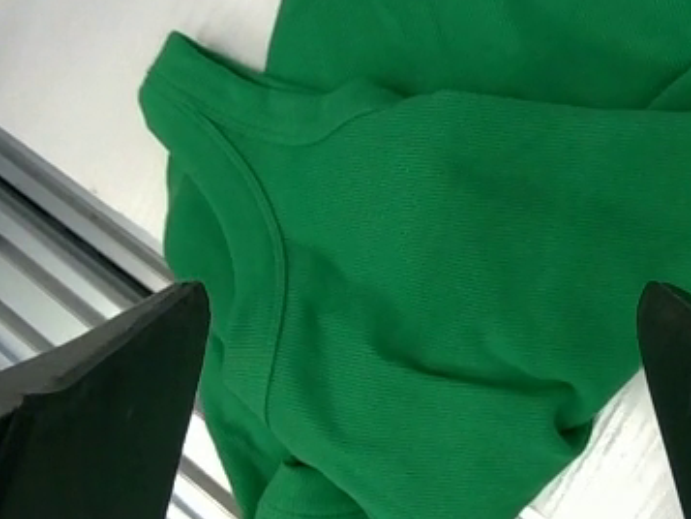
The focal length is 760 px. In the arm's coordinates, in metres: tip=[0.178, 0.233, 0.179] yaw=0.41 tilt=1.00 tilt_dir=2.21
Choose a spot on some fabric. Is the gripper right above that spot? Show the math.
Fabric: pixel (573, 41)
Spot straight below the gripper: (551, 290)
Offset right in the image: about 0.007 m
Offset up in the image: about 0.098 m
Image right, in the arm's axes = (cos(yaw), sin(yaw)) = (cos(0.41), sin(0.41)) = (0.917, 0.399)
Image up, in the arm's axes = (-sin(yaw), cos(yaw)) = (-0.399, 0.917)
Move = offset right * image right + offset up * image up = 0.007 * (0.917, 0.399) + 0.098 * (-0.399, 0.917) = (-0.033, 0.093) m
Target = tip + move = (0.178, 0.233) + (-0.033, 0.093) = (0.145, 0.326) m
Length of the move = sqrt((-0.033)^2 + 0.093^2) = 0.099 m
Lined up (within 0.02 m)? 0.099 >= 0.02, so no
